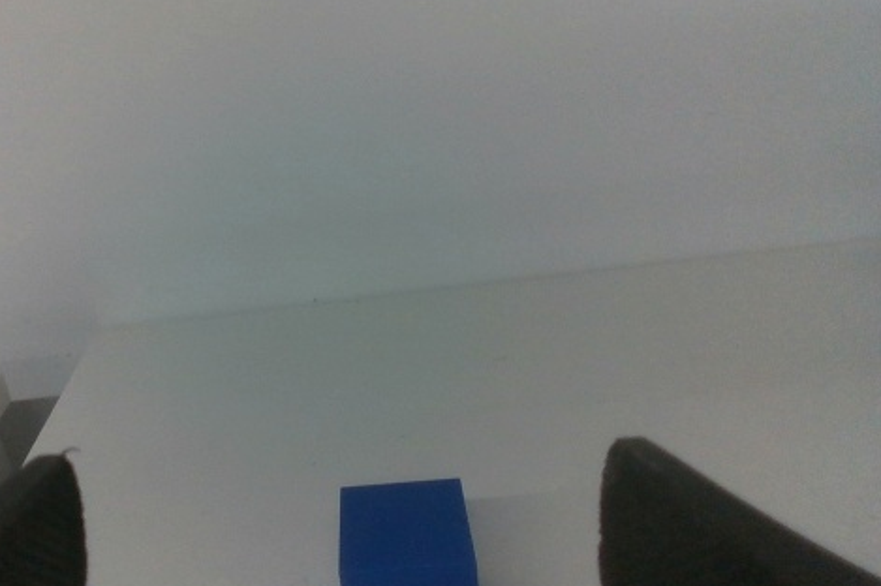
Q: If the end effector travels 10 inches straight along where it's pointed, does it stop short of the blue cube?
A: No
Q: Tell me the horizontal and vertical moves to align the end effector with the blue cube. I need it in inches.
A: right by 1.2 and down by 5.4
